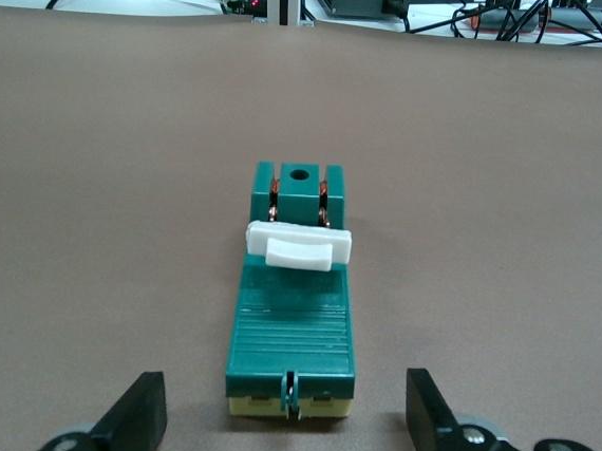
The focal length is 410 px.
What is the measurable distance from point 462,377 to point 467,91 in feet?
1.032

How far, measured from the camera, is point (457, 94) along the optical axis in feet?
1.267

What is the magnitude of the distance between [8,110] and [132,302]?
23.3 centimetres

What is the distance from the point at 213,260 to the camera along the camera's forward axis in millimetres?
207

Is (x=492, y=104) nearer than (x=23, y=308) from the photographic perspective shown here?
No

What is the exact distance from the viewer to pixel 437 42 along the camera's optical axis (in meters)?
0.508

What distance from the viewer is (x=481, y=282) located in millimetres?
203

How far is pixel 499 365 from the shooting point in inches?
6.59

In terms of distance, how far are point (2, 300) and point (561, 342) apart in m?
0.248

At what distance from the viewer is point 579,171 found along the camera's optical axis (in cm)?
29.0

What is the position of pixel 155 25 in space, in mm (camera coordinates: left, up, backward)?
(175, 241, -496)

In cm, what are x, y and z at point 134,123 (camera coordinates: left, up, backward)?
(12.5, 7.7, -31.1)

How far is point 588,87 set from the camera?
420 millimetres

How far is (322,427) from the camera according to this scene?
5.71 inches

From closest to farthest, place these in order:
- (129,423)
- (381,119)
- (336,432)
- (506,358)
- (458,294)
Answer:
(129,423)
(336,432)
(506,358)
(458,294)
(381,119)

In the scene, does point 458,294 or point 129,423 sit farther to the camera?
point 458,294

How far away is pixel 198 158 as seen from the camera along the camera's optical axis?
0.911ft

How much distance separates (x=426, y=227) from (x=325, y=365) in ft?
0.420

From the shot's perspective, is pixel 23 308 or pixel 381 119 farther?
pixel 381 119

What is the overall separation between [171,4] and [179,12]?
4.1 cm

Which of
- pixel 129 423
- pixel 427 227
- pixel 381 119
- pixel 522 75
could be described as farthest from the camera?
pixel 522 75

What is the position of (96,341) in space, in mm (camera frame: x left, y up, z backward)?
(84, -48, -170)

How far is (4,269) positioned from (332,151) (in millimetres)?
203
